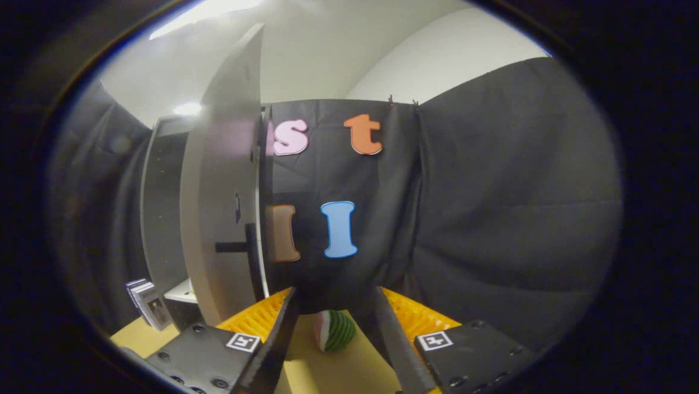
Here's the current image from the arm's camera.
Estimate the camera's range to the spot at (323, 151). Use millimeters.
That's 940 mm.

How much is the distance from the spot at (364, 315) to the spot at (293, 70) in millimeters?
2517 mm

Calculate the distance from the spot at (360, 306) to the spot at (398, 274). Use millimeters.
They're about 295 mm apart.

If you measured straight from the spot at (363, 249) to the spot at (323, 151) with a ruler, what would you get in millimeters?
Close to 590 mm.

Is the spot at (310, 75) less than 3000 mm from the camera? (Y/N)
Y.

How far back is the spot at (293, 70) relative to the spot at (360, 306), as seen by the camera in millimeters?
The spot at (293, 70) sits 708 mm further back.

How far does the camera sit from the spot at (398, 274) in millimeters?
That's 968 mm.

